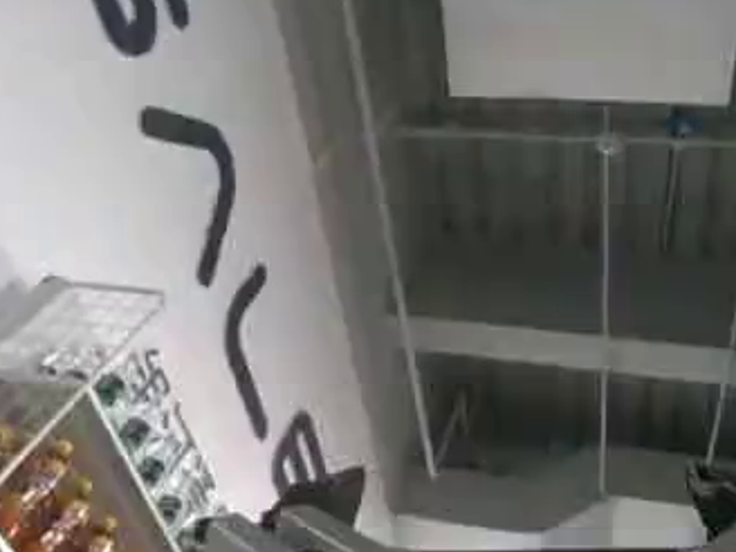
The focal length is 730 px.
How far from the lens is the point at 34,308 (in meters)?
1.187

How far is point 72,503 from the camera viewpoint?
1.071m

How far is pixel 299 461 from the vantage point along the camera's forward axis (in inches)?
96.89

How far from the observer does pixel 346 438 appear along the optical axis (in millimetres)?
2865
